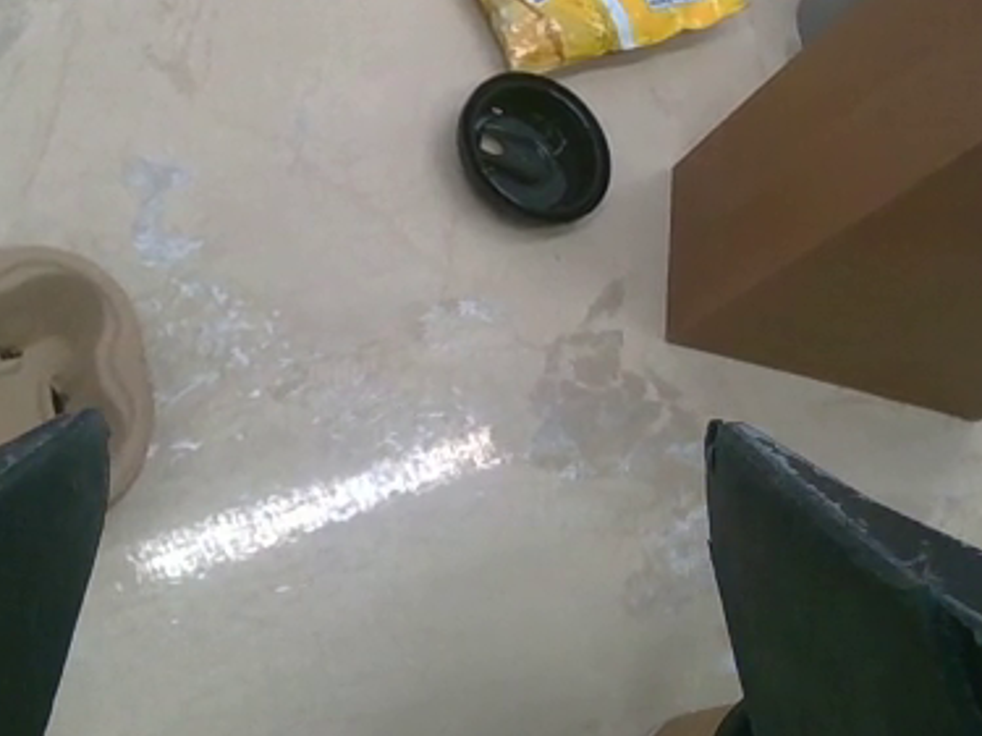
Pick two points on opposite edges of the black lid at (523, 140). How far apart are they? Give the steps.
Actual size ≈ 8.8 cm
Endpoints: (474, 91), (591, 207)
Apparent size = √((591 - 474)² + (207 - 91)²) = 165 px
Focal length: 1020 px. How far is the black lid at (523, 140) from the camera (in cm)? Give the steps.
Distance from the camera = focal length × actual size / apparent size = 1020 × 8.8 / 165 = 54.4 cm
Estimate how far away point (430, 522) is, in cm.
47.5
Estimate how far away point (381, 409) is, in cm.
48.8
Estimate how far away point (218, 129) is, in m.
0.516
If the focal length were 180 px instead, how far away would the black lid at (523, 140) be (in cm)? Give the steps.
Distance from the camera = focal length × actual size / apparent size = 180 × 8.8 / 165 = 9.6 cm
